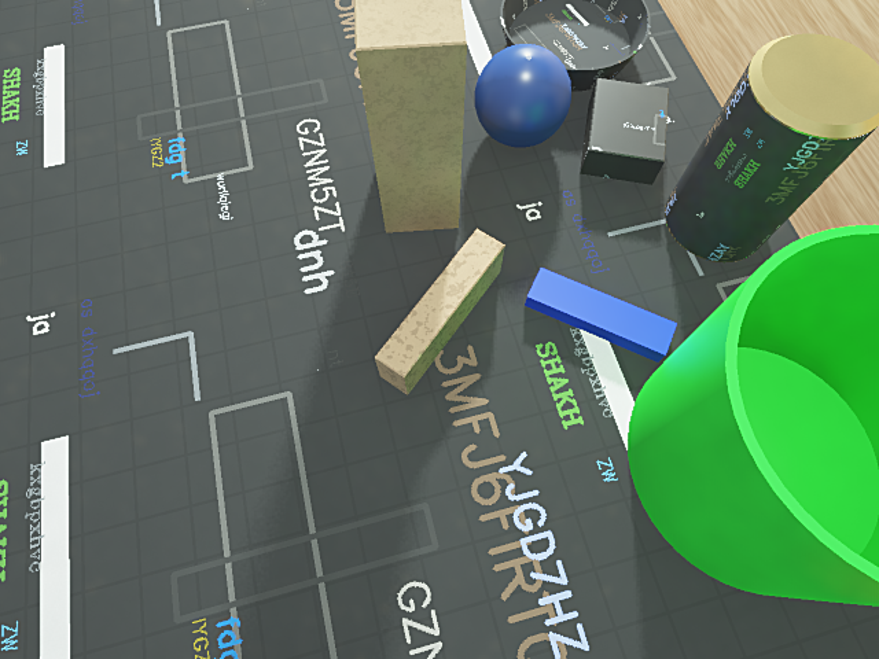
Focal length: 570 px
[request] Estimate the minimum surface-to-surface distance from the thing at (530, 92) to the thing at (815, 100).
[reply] approximately 84 mm
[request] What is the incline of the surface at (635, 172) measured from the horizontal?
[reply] approximately 90 deg
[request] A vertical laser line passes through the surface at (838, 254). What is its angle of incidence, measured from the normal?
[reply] approximately 90 deg
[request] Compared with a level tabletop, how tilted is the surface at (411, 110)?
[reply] approximately 90 deg
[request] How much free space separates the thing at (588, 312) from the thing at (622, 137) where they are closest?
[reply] approximately 88 mm
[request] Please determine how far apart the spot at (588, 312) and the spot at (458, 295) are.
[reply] approximately 82 mm
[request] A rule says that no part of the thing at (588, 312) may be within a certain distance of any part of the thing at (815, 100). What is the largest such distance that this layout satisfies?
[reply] approximately 56 mm
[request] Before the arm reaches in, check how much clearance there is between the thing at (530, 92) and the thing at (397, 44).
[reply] approximately 18 mm
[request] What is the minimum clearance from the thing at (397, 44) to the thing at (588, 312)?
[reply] approximately 63 mm
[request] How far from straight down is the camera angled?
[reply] approximately 23 deg
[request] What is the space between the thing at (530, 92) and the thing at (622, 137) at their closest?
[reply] approximately 17 mm
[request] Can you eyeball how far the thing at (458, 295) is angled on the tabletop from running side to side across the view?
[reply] approximately 55 deg
